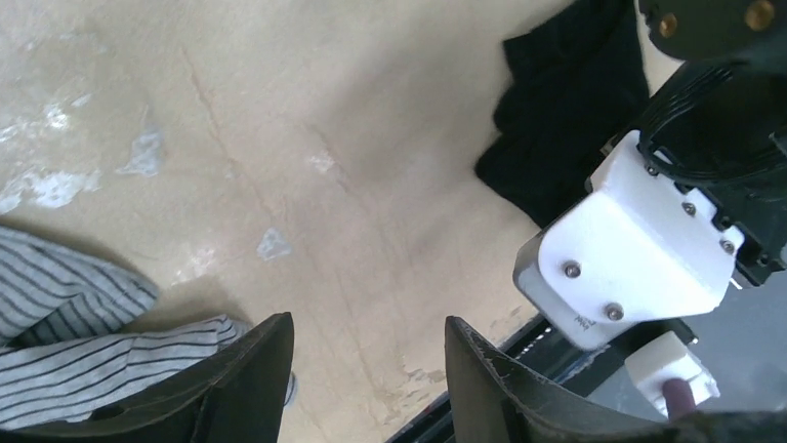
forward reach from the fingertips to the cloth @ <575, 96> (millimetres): 149
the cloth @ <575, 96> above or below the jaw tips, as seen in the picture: above
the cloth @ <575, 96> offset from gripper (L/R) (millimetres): right: 112
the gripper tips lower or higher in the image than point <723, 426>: higher
